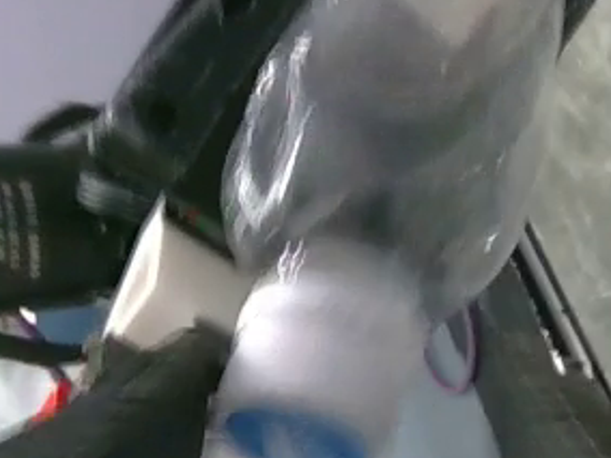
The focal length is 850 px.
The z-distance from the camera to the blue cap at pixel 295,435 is 5.0 in.
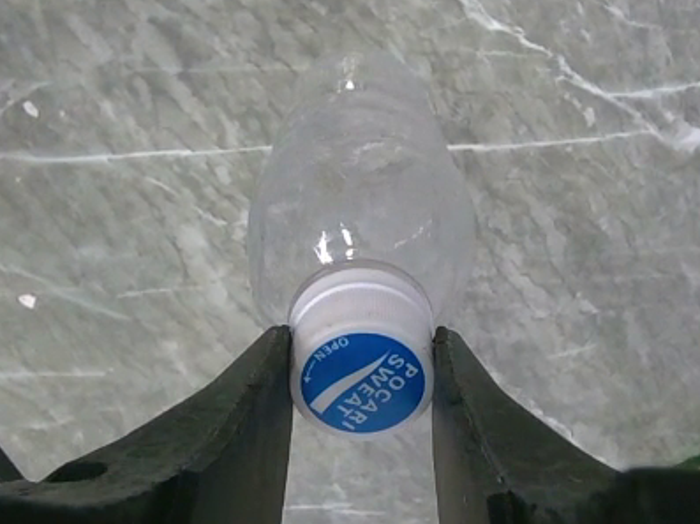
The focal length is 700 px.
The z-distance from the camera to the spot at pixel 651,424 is 16.1 in.
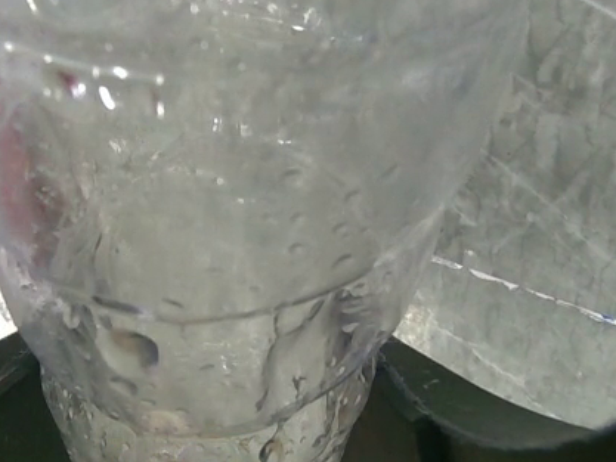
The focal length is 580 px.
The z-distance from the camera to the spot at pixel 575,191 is 10.7 in.
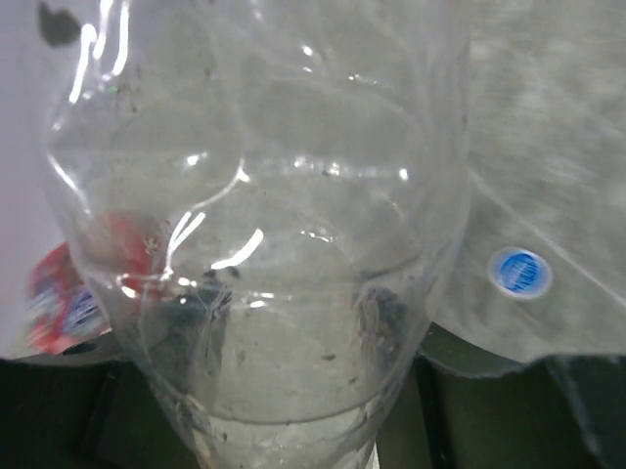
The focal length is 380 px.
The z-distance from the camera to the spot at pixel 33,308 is 16.3 in.
